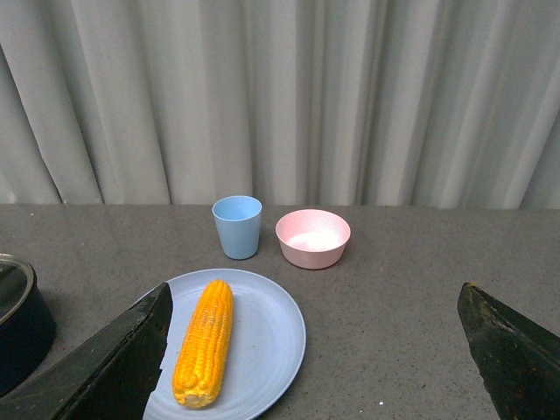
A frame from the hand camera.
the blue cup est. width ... 64 mm
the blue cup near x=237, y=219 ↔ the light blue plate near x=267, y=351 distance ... 239 mm
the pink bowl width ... 111 mm
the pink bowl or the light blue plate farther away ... the pink bowl
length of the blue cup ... 103 mm
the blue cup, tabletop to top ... 83 mm
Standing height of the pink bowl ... 42 mm
